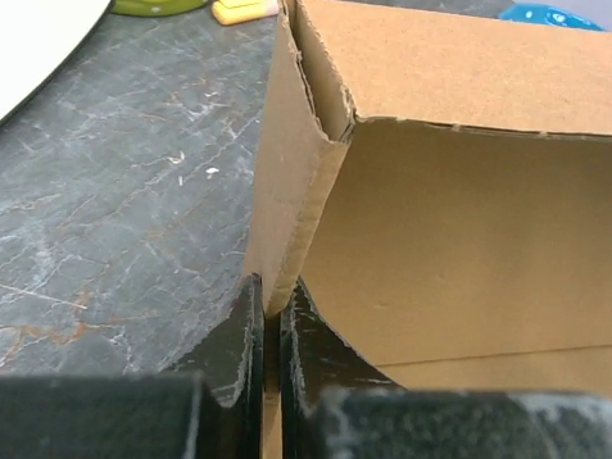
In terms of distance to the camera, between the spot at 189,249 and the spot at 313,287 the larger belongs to the spot at 189,249.
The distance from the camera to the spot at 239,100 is 38 cm.
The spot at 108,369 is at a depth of 24 cm.
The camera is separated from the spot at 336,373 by 8 cm.
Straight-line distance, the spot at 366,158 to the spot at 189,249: 16 cm.
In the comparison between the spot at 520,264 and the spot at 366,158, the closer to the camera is the spot at 366,158.
